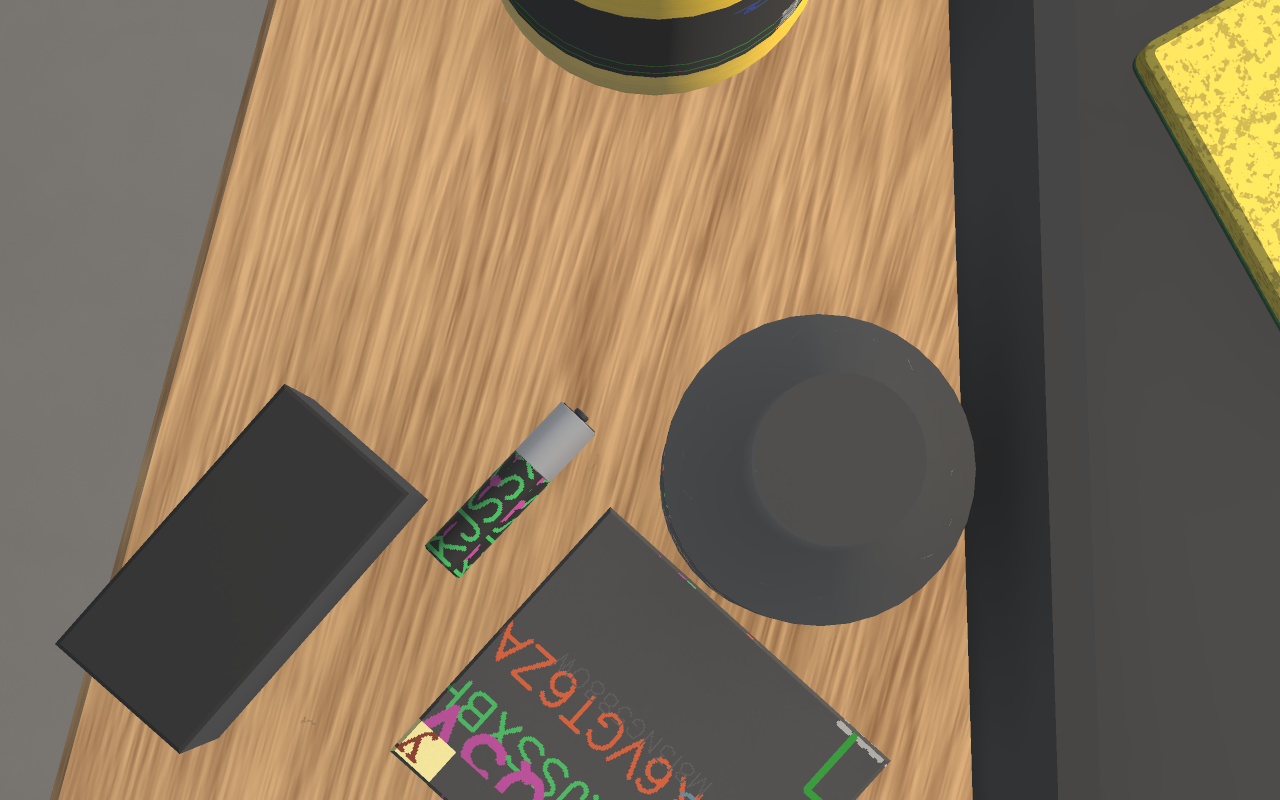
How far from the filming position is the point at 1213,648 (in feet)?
3.533

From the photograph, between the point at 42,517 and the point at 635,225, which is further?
the point at 42,517

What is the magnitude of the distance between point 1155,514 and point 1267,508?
0.025 metres

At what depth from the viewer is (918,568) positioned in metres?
0.933

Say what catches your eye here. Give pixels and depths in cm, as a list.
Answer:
- battery (510, 489): 107.0 cm

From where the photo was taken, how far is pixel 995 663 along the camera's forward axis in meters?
0.999

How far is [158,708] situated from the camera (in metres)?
0.985

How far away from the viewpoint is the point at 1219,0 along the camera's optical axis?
42.60 inches

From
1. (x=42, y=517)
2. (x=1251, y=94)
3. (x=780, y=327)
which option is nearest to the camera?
(x=780, y=327)

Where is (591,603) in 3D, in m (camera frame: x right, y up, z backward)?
(-0.010, -0.044, -1.054)

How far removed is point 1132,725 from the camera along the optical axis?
1076mm

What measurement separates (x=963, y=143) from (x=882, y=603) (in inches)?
5.83

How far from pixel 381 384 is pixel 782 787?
12.6cm

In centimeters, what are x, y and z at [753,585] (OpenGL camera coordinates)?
(2.2, -3.5, -93.0)

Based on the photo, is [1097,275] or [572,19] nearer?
[572,19]

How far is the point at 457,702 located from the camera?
1.054 metres

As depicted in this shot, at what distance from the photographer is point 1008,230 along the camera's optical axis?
3.065 ft

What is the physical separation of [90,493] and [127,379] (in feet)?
0.153
